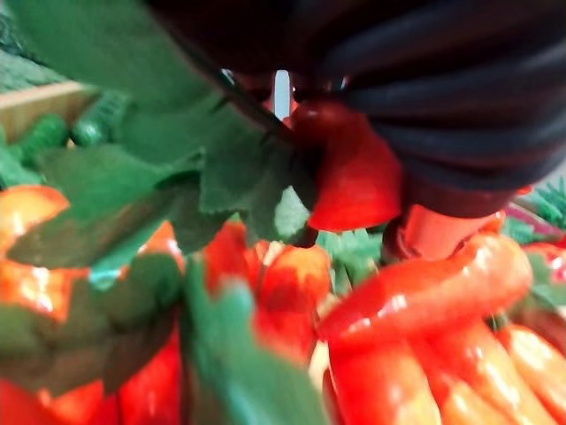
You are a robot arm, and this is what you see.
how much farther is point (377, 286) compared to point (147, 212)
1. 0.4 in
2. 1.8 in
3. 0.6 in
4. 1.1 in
4. 1.1 in
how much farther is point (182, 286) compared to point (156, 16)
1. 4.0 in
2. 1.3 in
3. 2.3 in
2. 1.3 in
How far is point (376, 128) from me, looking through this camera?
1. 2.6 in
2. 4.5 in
1. 2.6 in
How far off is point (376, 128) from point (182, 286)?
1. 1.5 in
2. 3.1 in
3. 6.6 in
2. 3.1 in
